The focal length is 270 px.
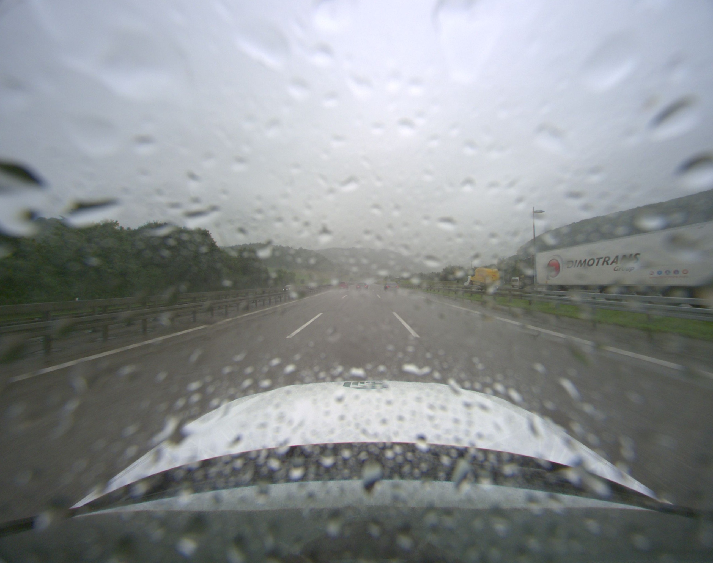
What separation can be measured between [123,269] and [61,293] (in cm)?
737

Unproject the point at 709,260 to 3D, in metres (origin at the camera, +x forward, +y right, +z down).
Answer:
(12.09, 15.75, -0.87)

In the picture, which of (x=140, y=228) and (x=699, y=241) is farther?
(x=140, y=228)

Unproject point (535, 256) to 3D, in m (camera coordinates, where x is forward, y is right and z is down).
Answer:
(24.63, 16.04, -2.16)

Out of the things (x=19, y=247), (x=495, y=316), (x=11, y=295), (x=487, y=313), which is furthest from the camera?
(x=19, y=247)

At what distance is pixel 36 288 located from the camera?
2464 cm

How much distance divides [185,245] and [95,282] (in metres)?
14.8

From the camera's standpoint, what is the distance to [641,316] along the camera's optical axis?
8.73m

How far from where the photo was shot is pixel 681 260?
1314 cm

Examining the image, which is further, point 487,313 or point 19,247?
point 19,247

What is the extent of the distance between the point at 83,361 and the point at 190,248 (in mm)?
47081

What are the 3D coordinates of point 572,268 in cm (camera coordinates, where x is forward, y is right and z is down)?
(2019, 1594, -87)

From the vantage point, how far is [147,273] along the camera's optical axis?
3790 centimetres

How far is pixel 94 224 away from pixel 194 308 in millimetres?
33914

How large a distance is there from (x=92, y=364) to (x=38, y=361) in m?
1.30

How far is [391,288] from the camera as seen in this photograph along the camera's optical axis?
36.6m

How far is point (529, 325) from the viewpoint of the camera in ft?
29.0

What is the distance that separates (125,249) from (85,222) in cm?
438

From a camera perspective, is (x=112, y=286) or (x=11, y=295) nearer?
(x=11, y=295)

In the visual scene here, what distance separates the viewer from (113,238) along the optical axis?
1307 inches

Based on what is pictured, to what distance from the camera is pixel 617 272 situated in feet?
54.1

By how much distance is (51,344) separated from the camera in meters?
6.22

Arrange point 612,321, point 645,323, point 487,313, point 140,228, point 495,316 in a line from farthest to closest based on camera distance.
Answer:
point 140,228
point 487,313
point 495,316
point 612,321
point 645,323
